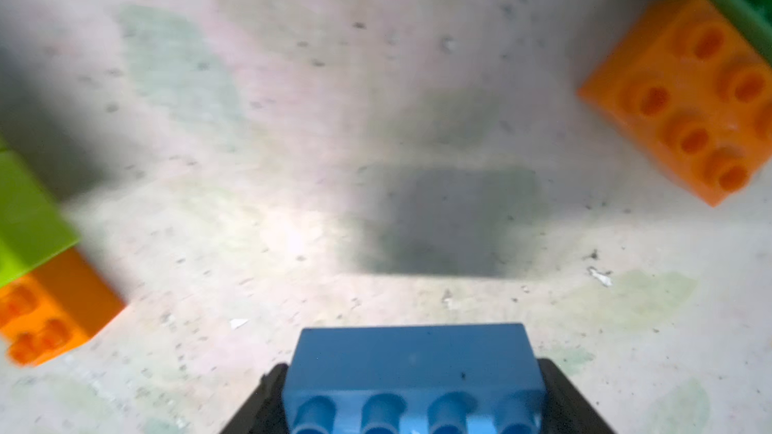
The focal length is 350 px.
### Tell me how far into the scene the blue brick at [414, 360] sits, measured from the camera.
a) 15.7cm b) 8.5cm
b) 8.5cm

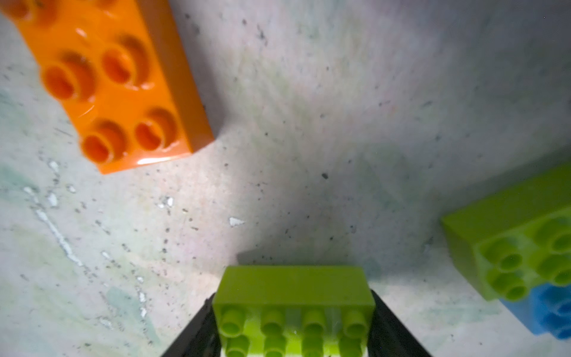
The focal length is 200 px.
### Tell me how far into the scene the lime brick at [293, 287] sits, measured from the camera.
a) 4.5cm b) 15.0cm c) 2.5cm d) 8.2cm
d) 8.2cm

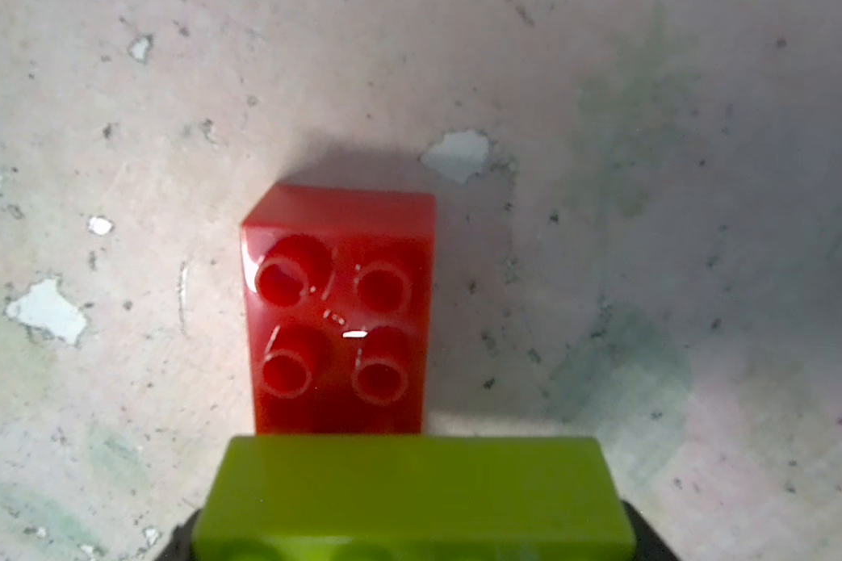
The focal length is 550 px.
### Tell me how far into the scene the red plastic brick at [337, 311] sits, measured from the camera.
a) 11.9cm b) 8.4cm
b) 8.4cm

